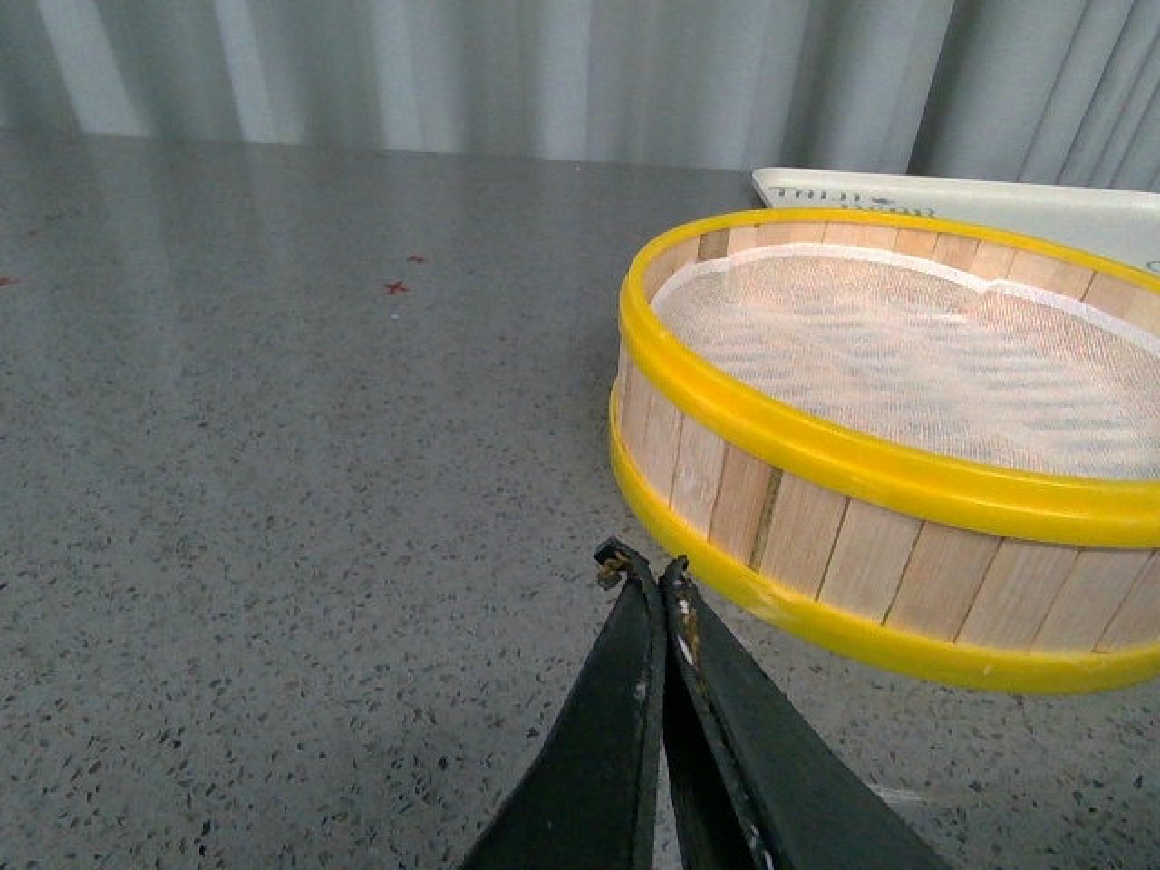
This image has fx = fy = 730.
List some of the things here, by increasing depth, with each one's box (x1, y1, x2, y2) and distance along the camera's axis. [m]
- yellow rimmed wooden basket: [611, 210, 1160, 692], 0.179 m
- white tray: [752, 167, 1160, 274], 0.629 m

